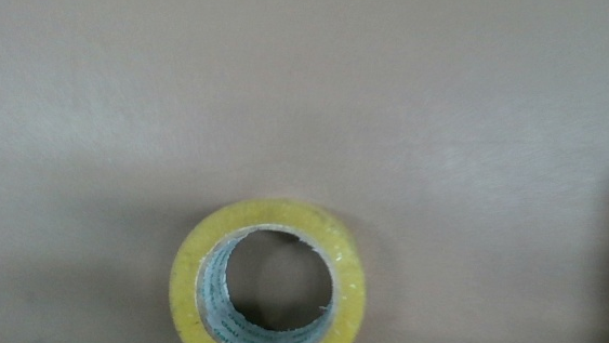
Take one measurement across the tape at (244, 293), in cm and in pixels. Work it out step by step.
Physical size: about 10.7 cm
Endpoints: (170, 293), (365, 293)
Apparent size = 365 - 170 = 195 px
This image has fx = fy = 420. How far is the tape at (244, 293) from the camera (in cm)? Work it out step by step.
Depth = focal length * physical size / apparent size = 420 * 10.7 / 195 = 23.0 cm
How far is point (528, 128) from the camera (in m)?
0.27
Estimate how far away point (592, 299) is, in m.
0.27
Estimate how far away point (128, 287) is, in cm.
27.7
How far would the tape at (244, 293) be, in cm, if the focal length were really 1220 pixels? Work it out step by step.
Depth = focal length * physical size / apparent size = 1220 * 10.7 / 195 = 66.9 cm
